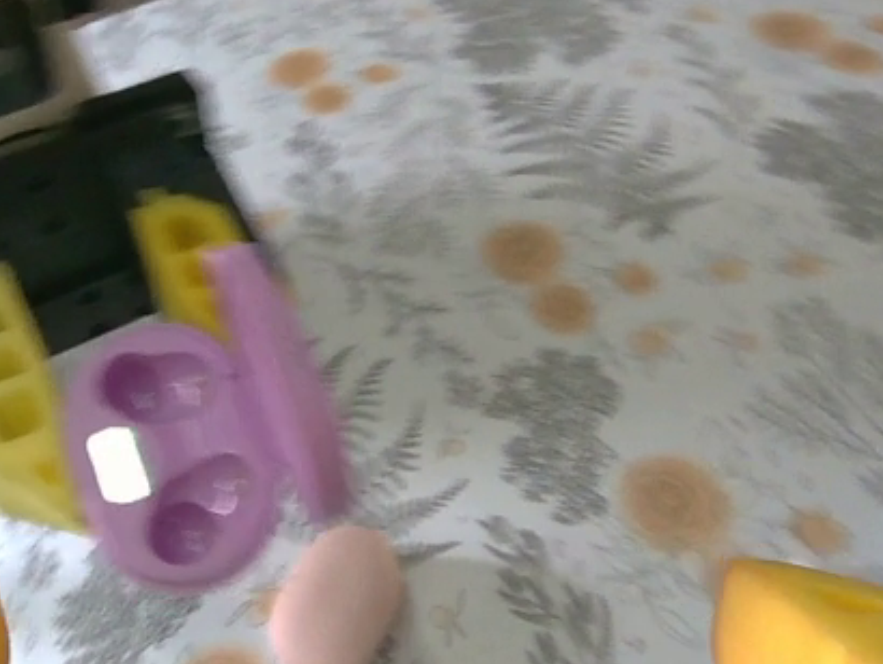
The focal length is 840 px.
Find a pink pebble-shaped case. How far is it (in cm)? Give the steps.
Pixel: (339, 600)
Edge pixels: (289, 575), (386, 636)
Apparent span = √((386 - 289)² + (636 - 575)²) = 115 px
Real span ≈ 4.2 cm
Depth = focal length × real span / apparent span = 840 × 4.2 / 115 = 30.7 cm
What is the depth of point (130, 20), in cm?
62.9
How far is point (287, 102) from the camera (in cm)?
53.8
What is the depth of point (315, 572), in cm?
31.6
